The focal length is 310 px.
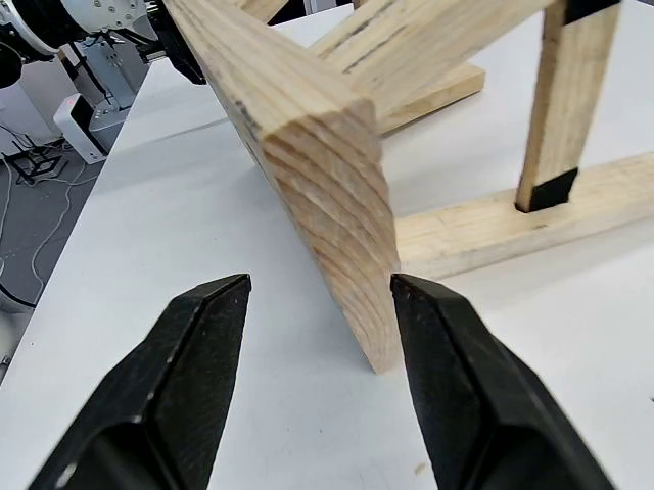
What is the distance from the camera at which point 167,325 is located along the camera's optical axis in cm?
6.6

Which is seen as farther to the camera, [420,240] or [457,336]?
[420,240]

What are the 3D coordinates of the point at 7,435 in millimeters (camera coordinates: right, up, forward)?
(-192, -104, 183)

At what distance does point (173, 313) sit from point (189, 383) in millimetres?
16

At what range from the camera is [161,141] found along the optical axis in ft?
1.284

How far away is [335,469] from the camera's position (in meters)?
0.140

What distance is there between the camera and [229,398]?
0.277ft

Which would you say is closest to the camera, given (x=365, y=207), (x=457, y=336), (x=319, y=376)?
(x=457, y=336)

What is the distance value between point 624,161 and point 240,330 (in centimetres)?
25.0

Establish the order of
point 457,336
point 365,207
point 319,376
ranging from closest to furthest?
1. point 457,336
2. point 365,207
3. point 319,376

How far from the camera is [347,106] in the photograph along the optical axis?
6.9cm

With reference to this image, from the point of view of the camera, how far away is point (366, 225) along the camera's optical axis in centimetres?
9.1

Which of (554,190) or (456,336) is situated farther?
(554,190)

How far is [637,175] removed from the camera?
7.23 inches

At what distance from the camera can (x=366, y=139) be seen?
75mm

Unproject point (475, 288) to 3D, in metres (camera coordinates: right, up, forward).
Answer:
(0.089, -0.014, 0.181)

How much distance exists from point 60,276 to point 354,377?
0.881ft

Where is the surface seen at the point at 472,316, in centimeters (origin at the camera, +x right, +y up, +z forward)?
(3.2, -1.1, 6.6)

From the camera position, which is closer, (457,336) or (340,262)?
(457,336)

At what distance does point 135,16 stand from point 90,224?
19.8cm

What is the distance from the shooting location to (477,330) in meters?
0.063

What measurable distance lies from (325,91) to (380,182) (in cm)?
2.6

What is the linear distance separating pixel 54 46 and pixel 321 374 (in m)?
0.394
